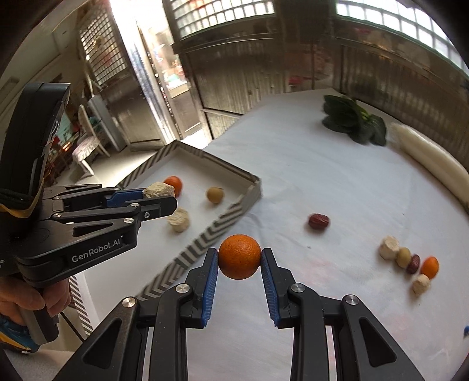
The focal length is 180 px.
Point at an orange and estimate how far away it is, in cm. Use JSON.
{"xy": [240, 251], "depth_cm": 11.5}
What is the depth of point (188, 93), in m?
1.71
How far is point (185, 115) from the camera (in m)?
1.84
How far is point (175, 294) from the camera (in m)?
0.07
